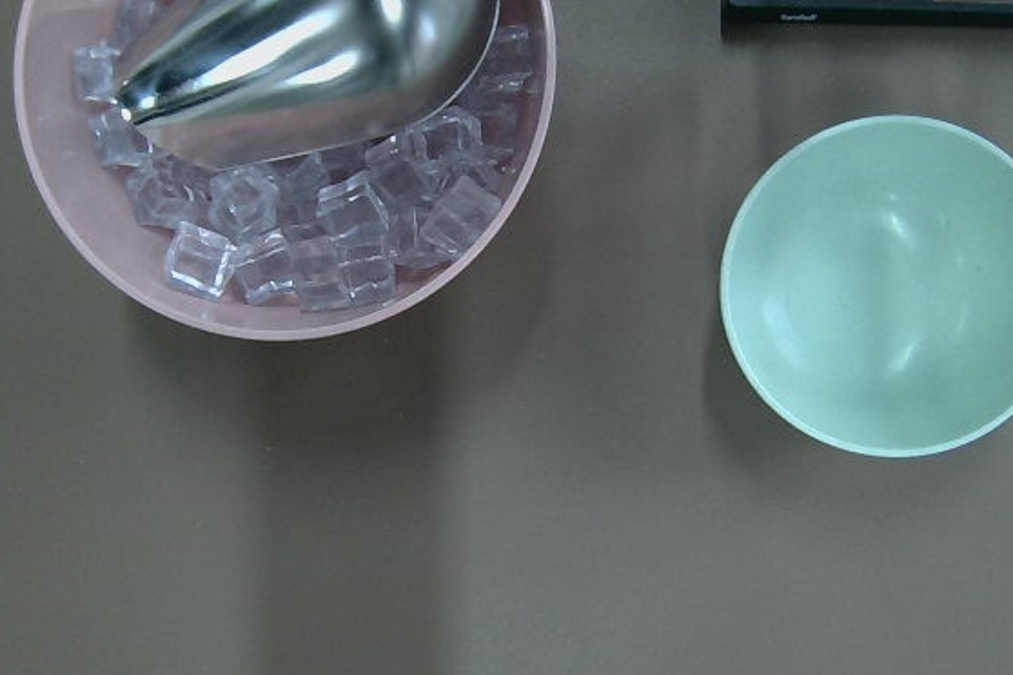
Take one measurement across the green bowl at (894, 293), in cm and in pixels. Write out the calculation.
Actual size ≈ 13.6 cm
Opposite edges: (895, 117), (895, 456)
Size in the image = 456 − 117 = 339 px
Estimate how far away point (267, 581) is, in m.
0.399
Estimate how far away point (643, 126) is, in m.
0.395
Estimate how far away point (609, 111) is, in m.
0.396
